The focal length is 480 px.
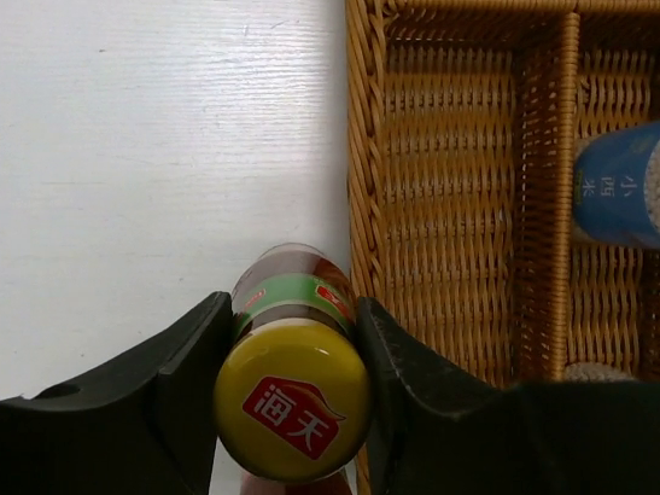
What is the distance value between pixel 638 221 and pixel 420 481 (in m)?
0.190

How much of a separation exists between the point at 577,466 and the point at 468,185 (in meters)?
0.265

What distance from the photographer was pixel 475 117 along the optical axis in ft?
0.917

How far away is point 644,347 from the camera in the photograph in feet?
0.973

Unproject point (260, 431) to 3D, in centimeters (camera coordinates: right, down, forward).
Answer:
(-1.5, 4.0, 10.3)

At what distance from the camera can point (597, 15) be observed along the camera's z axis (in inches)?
9.10

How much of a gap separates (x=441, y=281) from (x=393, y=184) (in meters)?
0.065

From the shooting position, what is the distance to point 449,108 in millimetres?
278

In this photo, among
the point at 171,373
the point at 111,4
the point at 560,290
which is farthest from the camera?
the point at 111,4

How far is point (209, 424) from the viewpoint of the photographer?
0.113 metres

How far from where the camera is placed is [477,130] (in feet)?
0.918

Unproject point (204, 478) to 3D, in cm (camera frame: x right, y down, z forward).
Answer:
(-3.0, 5.5, 11.1)

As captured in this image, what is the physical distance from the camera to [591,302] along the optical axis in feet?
0.983

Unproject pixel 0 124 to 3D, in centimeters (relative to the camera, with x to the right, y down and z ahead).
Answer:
(-18.6, -6.9, 25.8)

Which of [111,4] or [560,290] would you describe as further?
[111,4]

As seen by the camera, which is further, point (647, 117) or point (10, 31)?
point (647, 117)

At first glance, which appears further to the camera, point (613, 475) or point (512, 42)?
point (512, 42)

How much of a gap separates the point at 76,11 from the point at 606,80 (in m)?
0.308

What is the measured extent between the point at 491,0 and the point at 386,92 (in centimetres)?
7.1

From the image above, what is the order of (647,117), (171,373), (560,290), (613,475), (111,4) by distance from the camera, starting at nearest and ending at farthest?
(613,475) → (171,373) → (560,290) → (111,4) → (647,117)

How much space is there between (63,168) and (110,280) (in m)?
0.069

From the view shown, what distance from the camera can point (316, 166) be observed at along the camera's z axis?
278mm

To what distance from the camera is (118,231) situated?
270mm
